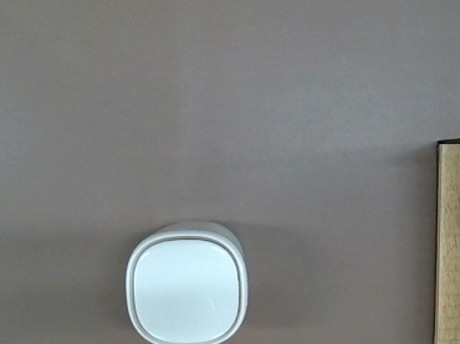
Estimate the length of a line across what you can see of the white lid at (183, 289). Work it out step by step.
Physical size ≈ 12.9 cm
Edge pixels: (127, 289), (245, 289)
Size in pixels = 245 − 127 = 118 px
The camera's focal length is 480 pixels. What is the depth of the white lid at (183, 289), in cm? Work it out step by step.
Depth = focal length × physical size / size in pixels = 480 × 12.9 / 118 = 52.5 cm
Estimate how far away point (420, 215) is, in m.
0.65
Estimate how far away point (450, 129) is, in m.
0.64
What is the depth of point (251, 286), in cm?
65.8
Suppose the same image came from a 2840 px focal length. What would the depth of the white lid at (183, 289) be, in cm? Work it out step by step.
Depth = focal length × physical size / size in pixels = 2840 × 12.9 / 118 = 310.5 cm
